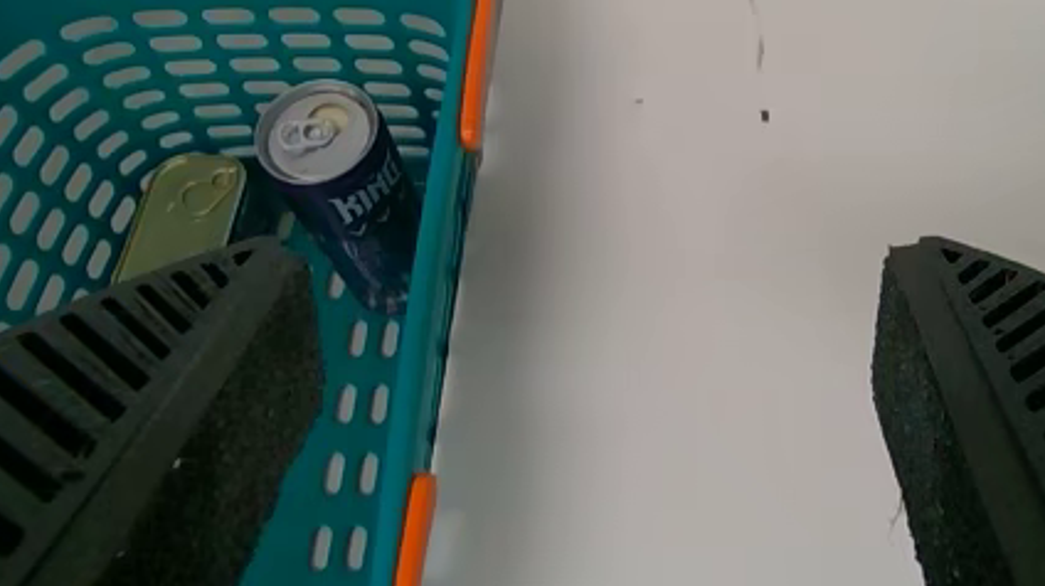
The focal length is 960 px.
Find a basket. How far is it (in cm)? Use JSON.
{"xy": [437, 316], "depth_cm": 34.2}
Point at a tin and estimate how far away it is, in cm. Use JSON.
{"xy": [183, 210], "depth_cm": 53.1}
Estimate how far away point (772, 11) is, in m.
0.472
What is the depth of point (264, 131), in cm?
42.7
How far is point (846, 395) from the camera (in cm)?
37.8
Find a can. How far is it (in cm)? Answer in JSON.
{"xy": [346, 180], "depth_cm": 41.9}
